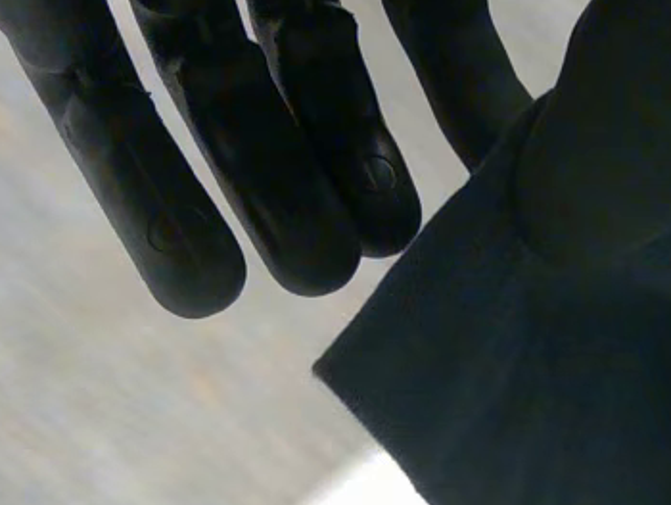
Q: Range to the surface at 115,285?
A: The surface at 115,285 sits about 67.4 centimetres away.
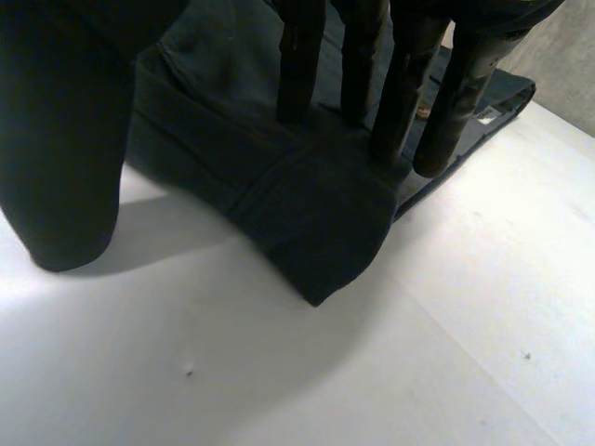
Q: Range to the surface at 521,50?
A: The surface at 521,50 sits about 53.3 centimetres away.
